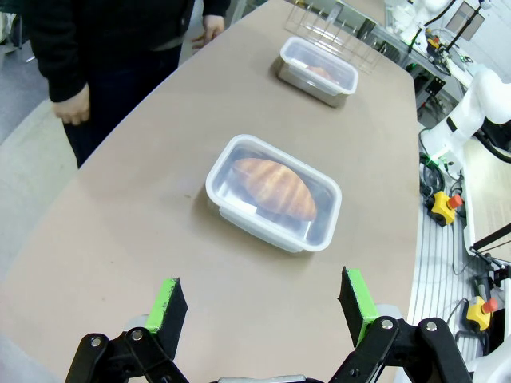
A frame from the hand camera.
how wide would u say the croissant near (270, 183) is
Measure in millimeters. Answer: roughly 71 mm
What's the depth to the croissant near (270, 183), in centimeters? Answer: roughly 42.2 cm
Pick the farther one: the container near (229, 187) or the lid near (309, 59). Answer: the lid
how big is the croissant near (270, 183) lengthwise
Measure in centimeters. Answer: roughly 12.2 cm
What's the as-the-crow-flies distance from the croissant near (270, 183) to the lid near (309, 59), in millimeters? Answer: roughly 401 mm
